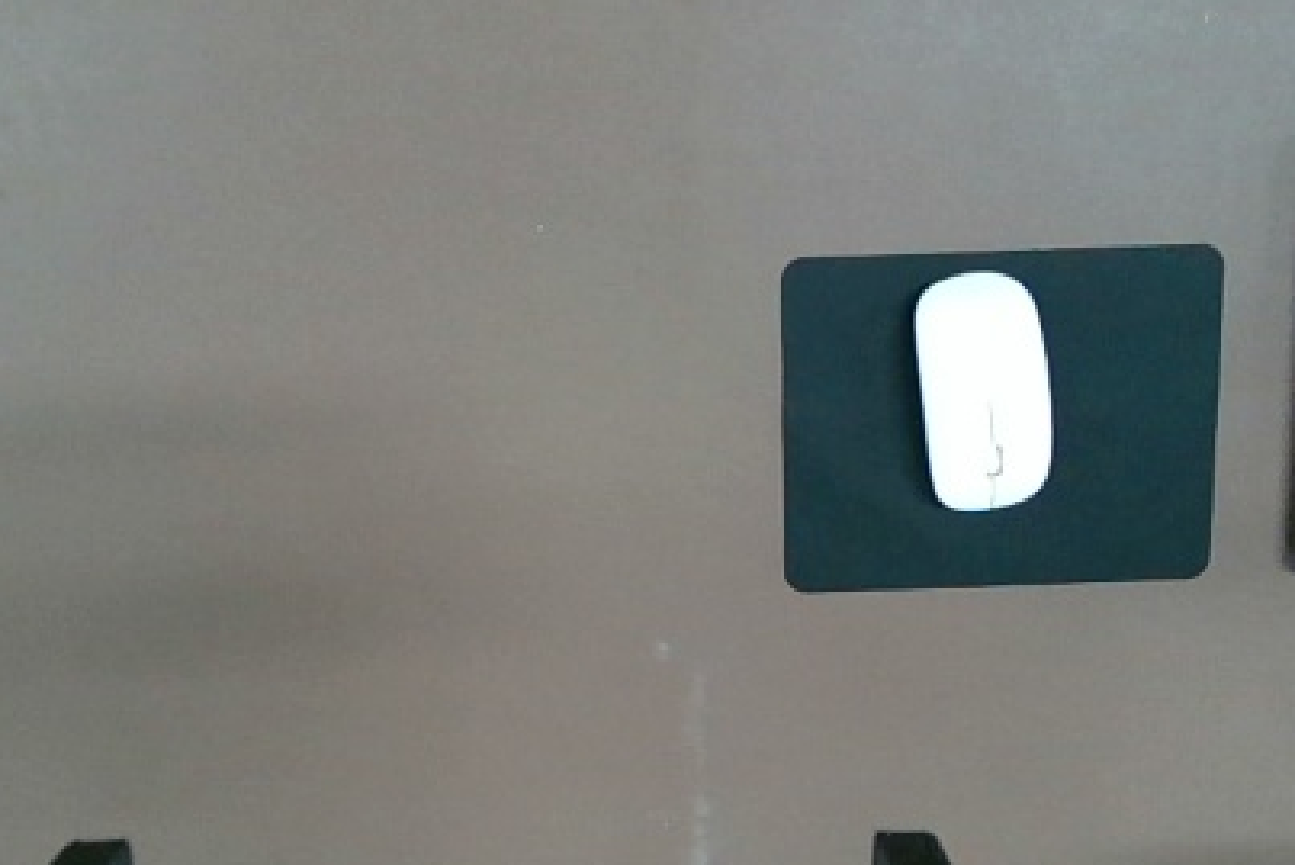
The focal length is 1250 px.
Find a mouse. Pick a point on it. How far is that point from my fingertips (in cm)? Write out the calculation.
Where the fingertips would meet: at (510, 858), depth ≈ 16.4 cm
Mouse: at (981, 358), depth ≈ 57.0 cm
Ahead = object depth - fingertip depth = 57.0 - 16.4 = 40.6 cm
Right of the fingertips ≈ 19.1 cm
Down from the fingertips ≈ -7.5 cm
Total distance = √(ahead² + right² + down²) = √(40.6² + 19.1² + (-7.5)²) = 45.5 cm
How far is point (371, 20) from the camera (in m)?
0.562
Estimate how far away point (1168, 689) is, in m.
0.617
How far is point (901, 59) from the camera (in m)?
0.565
